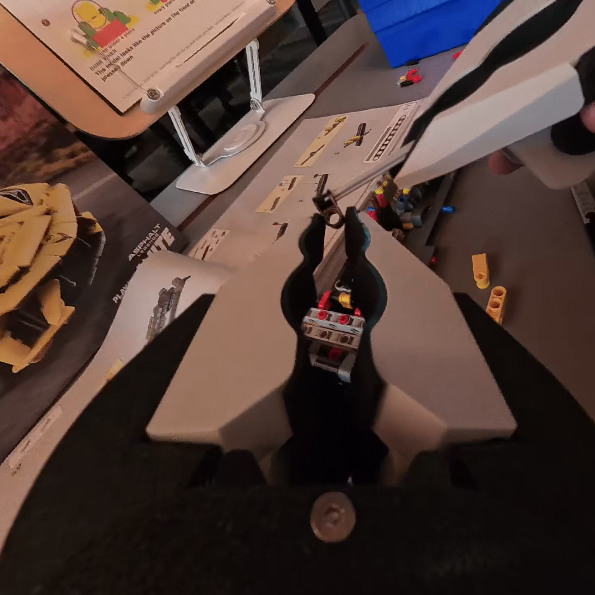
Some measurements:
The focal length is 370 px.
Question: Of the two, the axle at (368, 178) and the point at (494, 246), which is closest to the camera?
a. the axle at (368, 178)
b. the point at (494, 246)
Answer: a

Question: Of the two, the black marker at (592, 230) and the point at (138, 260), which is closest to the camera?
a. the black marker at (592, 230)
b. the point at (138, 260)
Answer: a

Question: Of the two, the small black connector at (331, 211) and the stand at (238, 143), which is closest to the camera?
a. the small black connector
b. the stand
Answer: a

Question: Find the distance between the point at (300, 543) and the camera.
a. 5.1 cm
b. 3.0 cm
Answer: a

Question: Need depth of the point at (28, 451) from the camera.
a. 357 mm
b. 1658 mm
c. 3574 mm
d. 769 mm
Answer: a

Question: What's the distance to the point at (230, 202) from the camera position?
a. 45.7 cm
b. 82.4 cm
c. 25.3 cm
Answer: a

